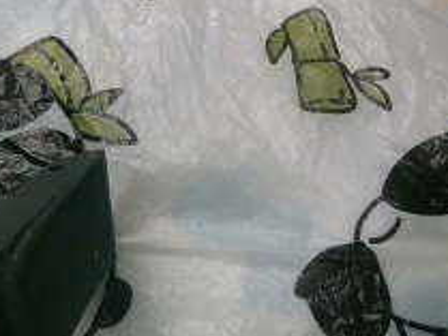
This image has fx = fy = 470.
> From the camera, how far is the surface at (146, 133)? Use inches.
5.5 in
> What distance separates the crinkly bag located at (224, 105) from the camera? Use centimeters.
13.9 cm
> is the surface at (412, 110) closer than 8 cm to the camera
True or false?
False
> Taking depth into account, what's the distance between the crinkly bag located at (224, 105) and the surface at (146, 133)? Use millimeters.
24 mm
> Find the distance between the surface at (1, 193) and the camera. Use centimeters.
11.9 cm
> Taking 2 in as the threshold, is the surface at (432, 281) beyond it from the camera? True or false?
True
